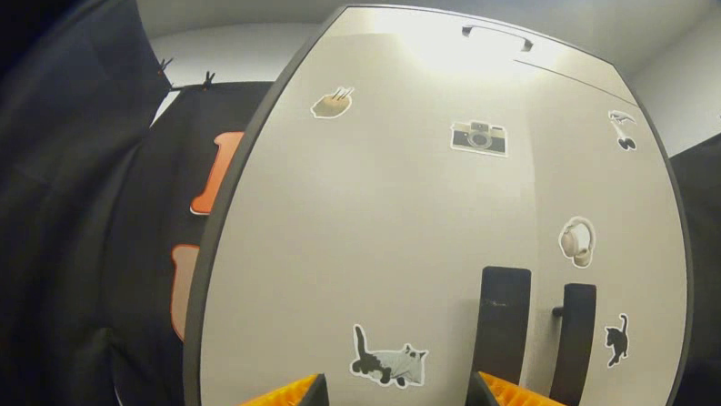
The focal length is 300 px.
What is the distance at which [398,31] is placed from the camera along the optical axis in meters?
0.38

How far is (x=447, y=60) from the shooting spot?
0.34m

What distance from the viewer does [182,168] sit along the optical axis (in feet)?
2.56

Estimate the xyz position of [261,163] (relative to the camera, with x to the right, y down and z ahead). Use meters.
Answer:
(-0.096, -0.045, 0.268)

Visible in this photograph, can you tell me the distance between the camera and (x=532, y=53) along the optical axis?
13.93 inches

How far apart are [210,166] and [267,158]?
0.64m

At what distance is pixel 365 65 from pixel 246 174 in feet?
0.70

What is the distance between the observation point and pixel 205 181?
0.77 m

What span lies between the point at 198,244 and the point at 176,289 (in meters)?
0.15

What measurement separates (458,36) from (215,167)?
2.392 feet

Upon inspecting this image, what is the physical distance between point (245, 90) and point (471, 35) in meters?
0.84

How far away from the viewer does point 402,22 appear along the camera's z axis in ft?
1.29

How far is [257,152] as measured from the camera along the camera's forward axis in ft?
0.90

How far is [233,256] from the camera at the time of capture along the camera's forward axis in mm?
226

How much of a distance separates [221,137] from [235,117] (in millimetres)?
93

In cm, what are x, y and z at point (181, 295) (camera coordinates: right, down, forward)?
(-48.9, 25.4, 63.4)

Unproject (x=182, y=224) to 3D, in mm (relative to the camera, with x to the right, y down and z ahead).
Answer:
(-506, 50, 710)

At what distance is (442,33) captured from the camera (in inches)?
14.78
